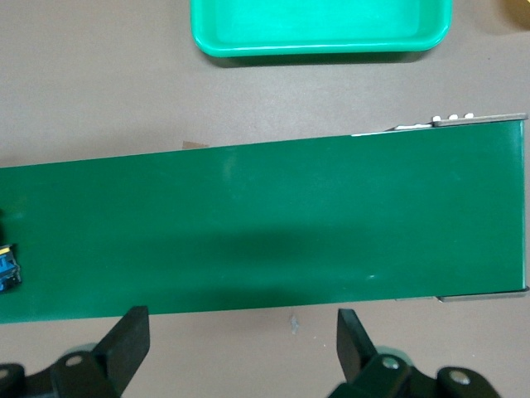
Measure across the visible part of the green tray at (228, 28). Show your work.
Real span: about 25.0 cm
Edge pixels: (191, 28), (448, 28)
Span in pixels = 448 - 191 = 257 px
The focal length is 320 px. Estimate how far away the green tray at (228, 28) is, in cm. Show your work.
Distance from the camera = focal length * real span / span in pixels = 320 * 25.0 / 257 = 31.1 cm
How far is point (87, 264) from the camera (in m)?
0.30
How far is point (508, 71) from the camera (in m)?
0.33
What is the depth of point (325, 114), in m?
0.34
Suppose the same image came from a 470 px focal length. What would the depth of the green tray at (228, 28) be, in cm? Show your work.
Distance from the camera = focal length * real span / span in pixels = 470 * 25.0 / 257 = 45.7 cm
